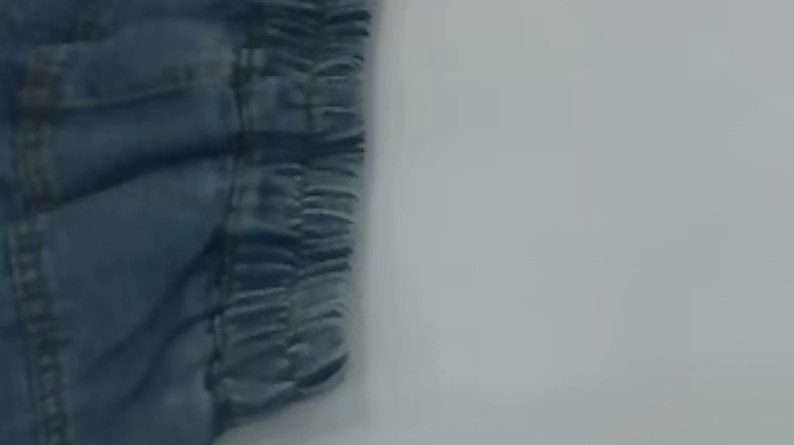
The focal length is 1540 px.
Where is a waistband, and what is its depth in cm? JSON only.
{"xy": [299, 158], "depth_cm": 50.9}
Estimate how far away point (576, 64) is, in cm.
53.9
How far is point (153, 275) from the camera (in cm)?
47.7
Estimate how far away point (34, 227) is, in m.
0.478
